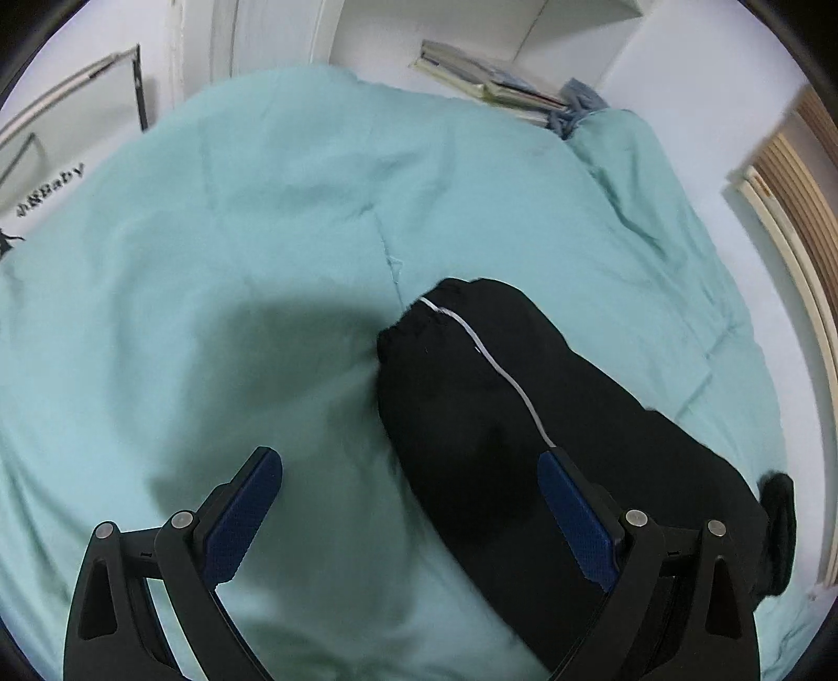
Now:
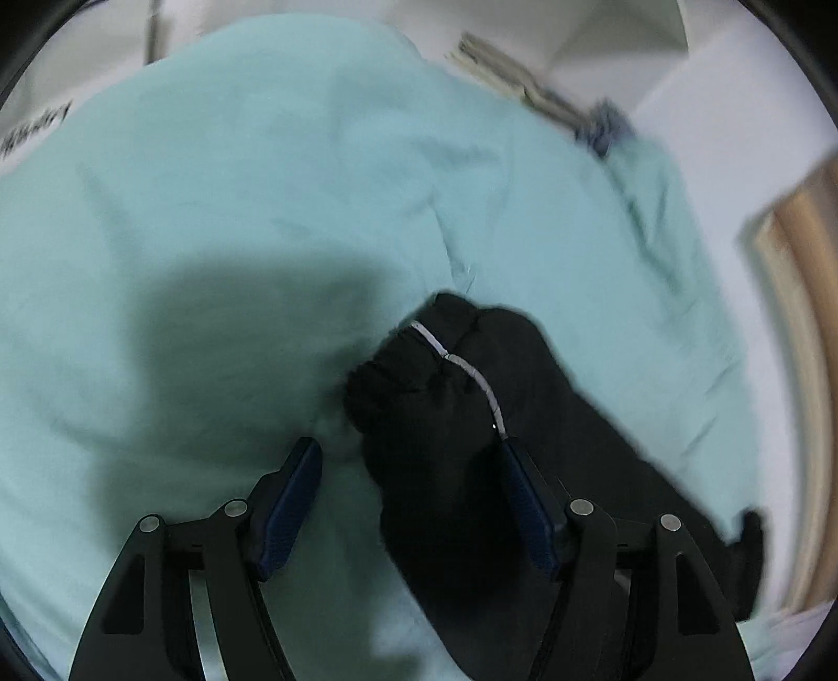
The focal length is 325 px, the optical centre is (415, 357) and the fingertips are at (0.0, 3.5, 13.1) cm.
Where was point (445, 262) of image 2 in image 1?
[381, 254]
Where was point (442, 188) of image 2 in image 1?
[377, 195]
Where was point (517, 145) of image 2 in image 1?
[457, 142]
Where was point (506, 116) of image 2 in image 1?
[444, 119]
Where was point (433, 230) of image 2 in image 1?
[371, 230]
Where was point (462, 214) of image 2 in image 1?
[396, 213]
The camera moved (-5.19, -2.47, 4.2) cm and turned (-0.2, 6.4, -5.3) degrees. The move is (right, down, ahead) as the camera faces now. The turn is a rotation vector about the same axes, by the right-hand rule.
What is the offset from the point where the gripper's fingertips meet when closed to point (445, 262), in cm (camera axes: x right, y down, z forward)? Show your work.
In image 1: (381, 254)
Lens distortion: small
With the camera's turn undone = (381, 254) rotated by (0.2, -6.4, 5.3) degrees = (354, 247)
Parallax in x = 354 - 445 = -91 px
Pixels from centre = 354 - 415 = -61 px
Depth = (focal length · move right - pixels from centre · move ahead) / parallax = (325 · (-5.19) - (-61) · 4.2) / (-91) = (-1686.75 - (-256.2)) / (-91) = -1430.55 / (-91) = 15.7 cm
Right of the camera = (x - centre x) · depth / focal length = (445 - 415) · 15.7 / 325 = 1.4 cm
Down from the camera = (y - centre y) · depth / focal length = (262 - 357) · 15.7 / 325 = -4.6 cm
From the fingertips = (right, down, depth) - fingertips = (1.4, -4.6, 15.7) - (0.0, 3.5, 13.1) = (1.4, -8.1, 2.6) cm
Between the fingers? no
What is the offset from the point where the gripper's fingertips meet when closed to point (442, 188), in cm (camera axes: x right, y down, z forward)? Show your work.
In image 1: (377, 195)
Lens distortion: large, but it mostly cancels out here
With the camera's turn undone = (377, 195) rotated by (0.2, -6.4, 5.3) degrees = (355, 186)
Parallax in x = 355 - 442 = -87 px
Pixels from centre = 355 - 415 = -60 px
Depth = (focal length · move right - pixels from centre · move ahead) / parallax = (325 · (-5.19) - (-60) · 4.2) / (-87) = (-1686.75 - (-252)) / (-87) = -1434.75 / (-87) = 16.5 cm
Right of the camera ≈ 1.5 cm
Down from the camera ≈ -9.4 cm
From the fingertips = (right, down, depth) - fingertips = (1.5, -9.4, 16.5) - (0.0, 3.5, 13.1) = (1.5, -12.9, 3.4) cm
Between the fingers? no
